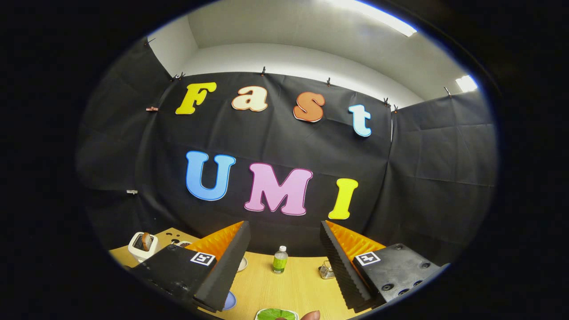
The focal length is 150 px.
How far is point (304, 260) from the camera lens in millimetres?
696

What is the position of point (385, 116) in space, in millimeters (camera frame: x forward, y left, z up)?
(938, -798, 467)

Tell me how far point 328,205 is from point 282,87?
36.97 inches

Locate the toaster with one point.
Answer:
[143, 247]

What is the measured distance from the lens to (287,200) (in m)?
0.800

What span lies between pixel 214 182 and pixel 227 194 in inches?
4.63

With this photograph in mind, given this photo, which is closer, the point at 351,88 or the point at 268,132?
the point at 268,132

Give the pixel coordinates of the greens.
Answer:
(275,314)

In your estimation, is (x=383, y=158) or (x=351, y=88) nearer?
(x=383, y=158)

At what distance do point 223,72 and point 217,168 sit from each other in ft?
2.933

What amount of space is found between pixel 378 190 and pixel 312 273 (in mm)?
750

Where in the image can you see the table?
(289, 288)

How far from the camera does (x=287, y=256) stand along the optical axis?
0.542 m

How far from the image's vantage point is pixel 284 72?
1012mm

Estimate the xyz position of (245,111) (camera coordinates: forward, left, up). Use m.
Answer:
(0.833, 0.266, 0.389)

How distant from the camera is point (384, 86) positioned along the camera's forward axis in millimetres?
1169

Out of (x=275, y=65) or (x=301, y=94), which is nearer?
(x=301, y=94)

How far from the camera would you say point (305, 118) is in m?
0.871

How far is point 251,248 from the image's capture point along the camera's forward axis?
755mm

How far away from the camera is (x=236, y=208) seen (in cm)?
77.3
